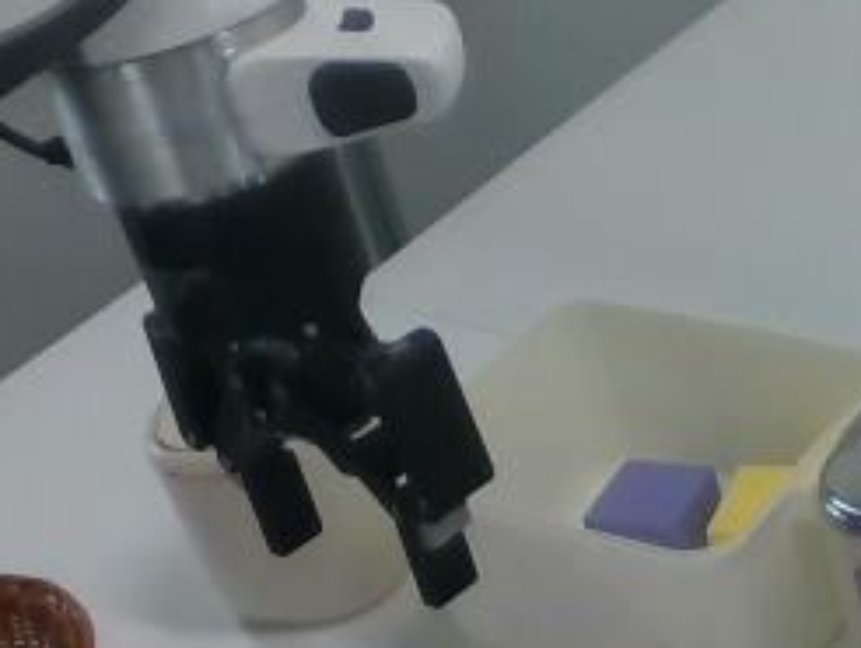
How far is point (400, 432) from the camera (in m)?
0.696
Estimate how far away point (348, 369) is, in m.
0.709
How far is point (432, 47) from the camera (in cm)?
67.1
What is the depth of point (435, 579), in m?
0.741
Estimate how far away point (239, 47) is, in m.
0.658
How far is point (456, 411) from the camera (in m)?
0.708
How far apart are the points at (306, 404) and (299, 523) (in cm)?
10.3
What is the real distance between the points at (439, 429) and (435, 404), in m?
0.008
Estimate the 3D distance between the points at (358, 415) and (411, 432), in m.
0.043
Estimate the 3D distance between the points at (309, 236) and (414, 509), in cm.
9.9
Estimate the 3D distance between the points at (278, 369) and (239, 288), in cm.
4.9
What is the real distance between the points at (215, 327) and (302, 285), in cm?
3.2
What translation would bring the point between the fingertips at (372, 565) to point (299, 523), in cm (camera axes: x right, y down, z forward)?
-3.2, -1.3, 2.7
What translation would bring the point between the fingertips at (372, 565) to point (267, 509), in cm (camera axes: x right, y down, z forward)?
-4.2, -2.0, 1.5
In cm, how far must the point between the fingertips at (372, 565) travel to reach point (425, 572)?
5.3
